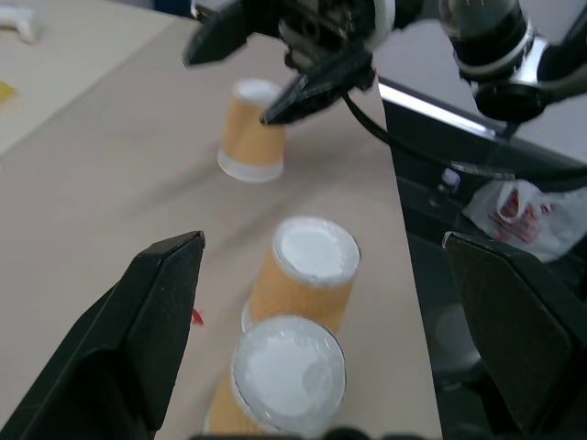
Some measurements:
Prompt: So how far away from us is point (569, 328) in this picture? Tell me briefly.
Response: Somewhere near 6.2 cm.

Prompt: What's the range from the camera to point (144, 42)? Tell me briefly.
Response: Maybe 56.0 cm.

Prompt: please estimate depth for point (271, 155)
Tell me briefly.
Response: Close to 36.2 cm.

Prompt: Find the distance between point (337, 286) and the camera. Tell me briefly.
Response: Roughly 19.6 cm.

